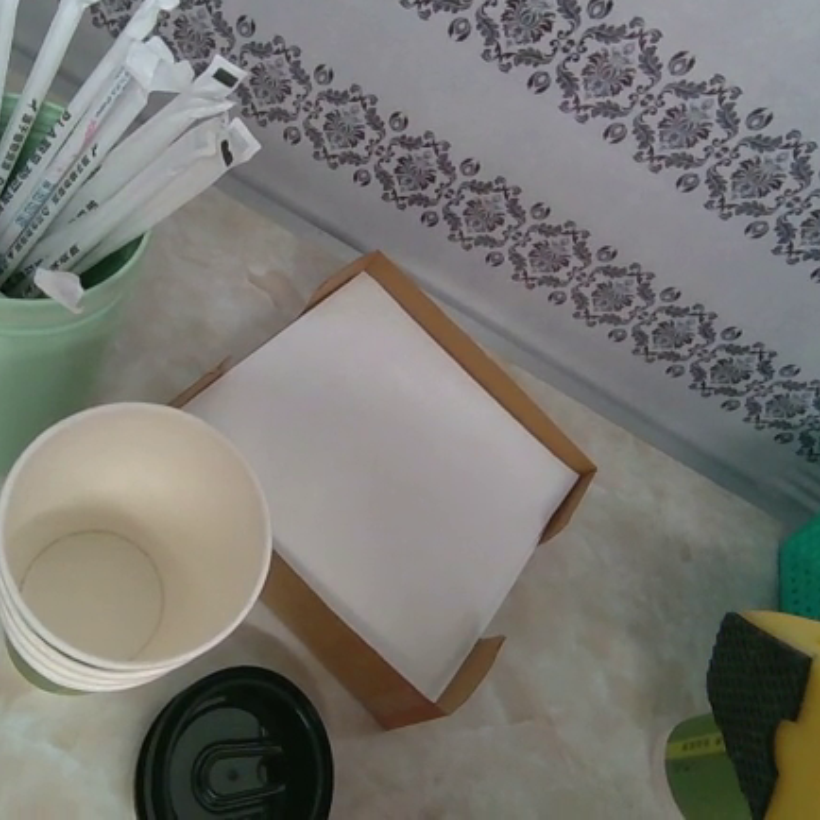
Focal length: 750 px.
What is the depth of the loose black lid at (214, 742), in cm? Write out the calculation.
Actual span: about 8.7 cm
Endpoints: (142, 742), (327, 742)
Span in the image = 327 - 142 = 185 px
Distance from the camera = focal length * actual span / span in the image = 750 * 8.7 / 185 = 35.3 cm
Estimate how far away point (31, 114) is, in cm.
30.3
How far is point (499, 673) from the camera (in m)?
0.446
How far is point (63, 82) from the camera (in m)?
0.534
